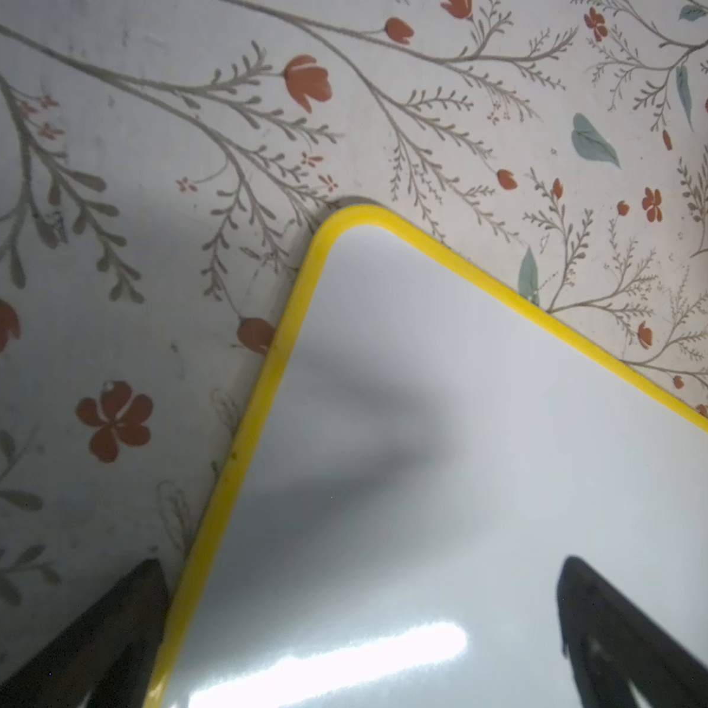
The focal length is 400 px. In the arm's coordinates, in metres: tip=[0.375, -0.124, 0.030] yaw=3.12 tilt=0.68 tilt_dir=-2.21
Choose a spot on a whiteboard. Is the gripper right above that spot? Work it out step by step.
Whiteboard: pixel (452, 449)
Going straight down, the gripper lands at: (327, 545)
Error right in the image ≈ 0.045 m
Error up in the image ≈ 0.023 m
Image right, in the arm's axes = (cos(yaw), sin(yaw)) = (cos(3.12), sin(3.12)) = (-1.000, 0.022)
Image up, in the arm's axes = (-sin(yaw), cos(yaw)) = (-0.022, -1.000)
Move = error right × image right + error up × image up = 0.045 × (-1.000, 0.022) + 0.023 × (-0.022, -1.000) = (-0.046, -0.022) m
New position = tip + move = (0.375, -0.124) + (-0.046, -0.022) = (0.329, -0.146) m
Distance to move = √((-0.046)² + (-0.022)²) = 0.051 m
Lined up (within 0.02 m)? 0.051 ≥ 0.02, so no
